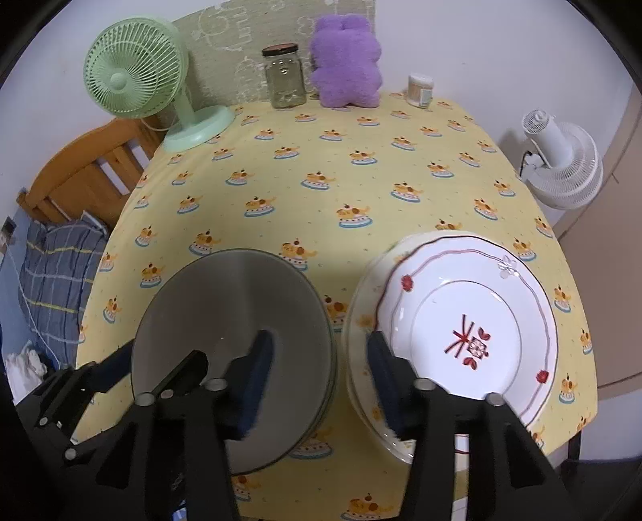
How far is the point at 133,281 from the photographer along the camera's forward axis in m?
0.257

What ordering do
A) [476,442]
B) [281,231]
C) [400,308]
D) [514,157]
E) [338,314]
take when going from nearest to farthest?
1. [476,442]
2. [400,308]
3. [338,314]
4. [281,231]
5. [514,157]

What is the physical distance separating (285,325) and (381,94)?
558 millimetres

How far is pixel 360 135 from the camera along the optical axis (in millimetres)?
353

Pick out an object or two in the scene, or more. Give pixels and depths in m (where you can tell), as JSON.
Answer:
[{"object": "grey bowl", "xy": [229, 329], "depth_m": 0.161}, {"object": "white floor fan", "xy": [562, 160]}]

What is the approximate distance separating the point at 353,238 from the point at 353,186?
0.083m

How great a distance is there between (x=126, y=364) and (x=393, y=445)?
193 millimetres

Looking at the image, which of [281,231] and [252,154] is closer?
[281,231]

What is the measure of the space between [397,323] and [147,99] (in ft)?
1.553

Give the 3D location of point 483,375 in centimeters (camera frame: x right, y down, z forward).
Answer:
(13.6, 8.3, 15.9)

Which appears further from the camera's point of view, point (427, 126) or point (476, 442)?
point (427, 126)

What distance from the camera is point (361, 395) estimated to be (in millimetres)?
152

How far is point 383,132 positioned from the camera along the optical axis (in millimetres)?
356

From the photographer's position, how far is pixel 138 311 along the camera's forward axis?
0.238m

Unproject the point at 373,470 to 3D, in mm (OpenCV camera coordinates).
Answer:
(45, 162, 153)

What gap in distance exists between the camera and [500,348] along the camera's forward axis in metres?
0.166

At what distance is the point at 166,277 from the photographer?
10.10 inches

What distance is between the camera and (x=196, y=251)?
270mm
